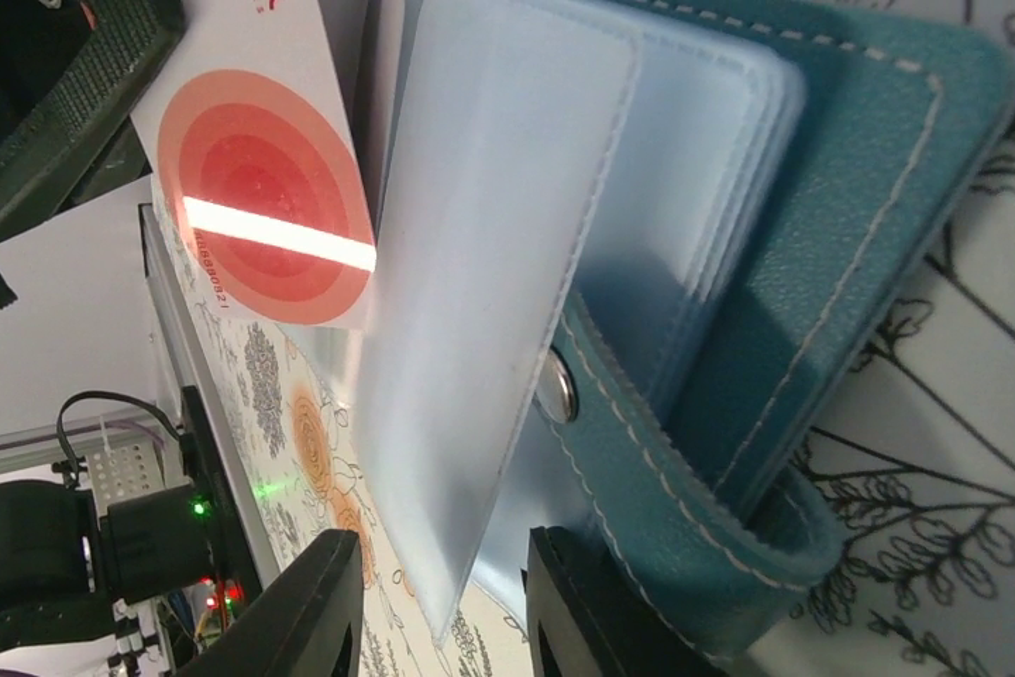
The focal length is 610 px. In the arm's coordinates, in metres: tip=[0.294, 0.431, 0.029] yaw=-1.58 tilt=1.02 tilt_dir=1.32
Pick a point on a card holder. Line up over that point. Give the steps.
Card holder: at (598, 120)
Where the gripper would land: (466, 554)
Gap right in the picture: about 0.025 m
Gap up in the picture: about 0.063 m
Picture right, in the arm's axes = (cos(yaw), sin(yaw)) = (cos(-1.58), sin(-1.58)) = (-0.009, -1.000)
Picture up, in the arm's axes = (-sin(yaw), cos(yaw)) = (1.000, -0.009)
Move = gap right * picture right + gap up * picture up = 0.025 * (-0.009, -1.000) + 0.063 * (1.000, -0.009) = (0.063, -0.026) m
Goal = tip + move = (0.294, 0.431) + (0.063, -0.026) = (0.357, 0.405) m
Distance to move = sqrt(0.063^2 + (-0.026)^2) = 0.068 m
Lined up before the move (within 0.02 m)? 0.068 >= 0.02, so no
